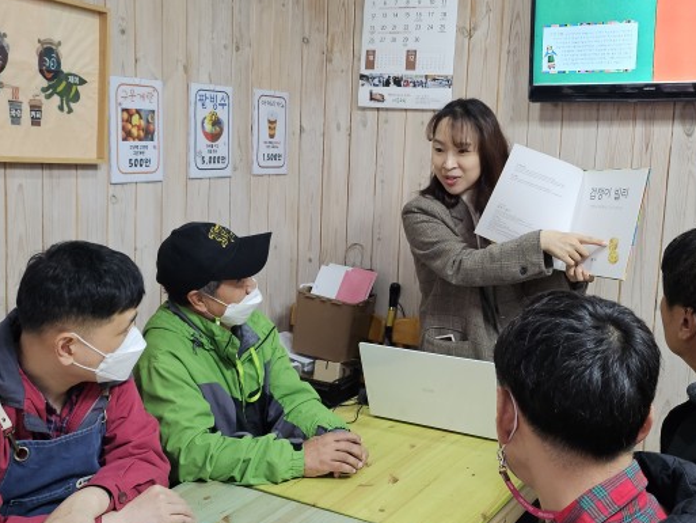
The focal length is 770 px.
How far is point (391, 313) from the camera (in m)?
2.971
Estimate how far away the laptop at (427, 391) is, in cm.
195.8
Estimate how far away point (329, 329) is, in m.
2.846
